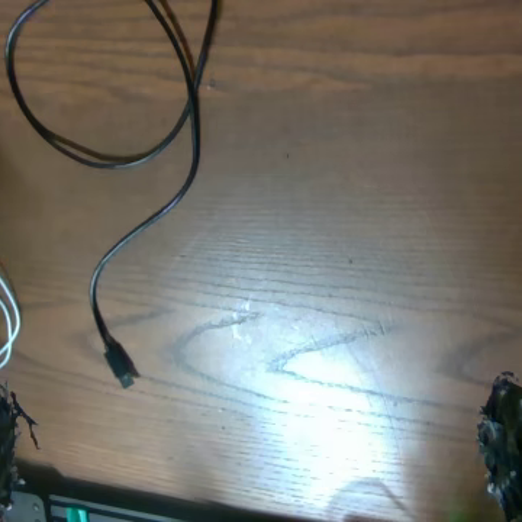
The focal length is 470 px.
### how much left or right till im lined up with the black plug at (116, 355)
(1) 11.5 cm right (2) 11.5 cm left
2

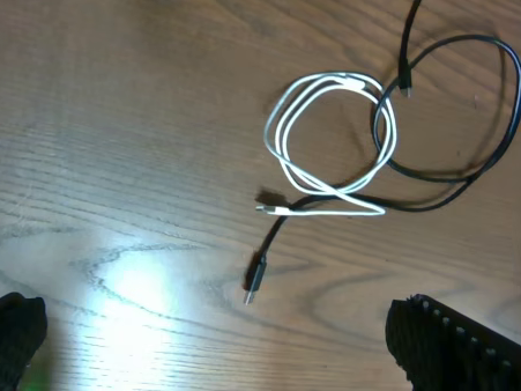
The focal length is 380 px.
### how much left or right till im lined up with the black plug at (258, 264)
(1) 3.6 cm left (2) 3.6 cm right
2

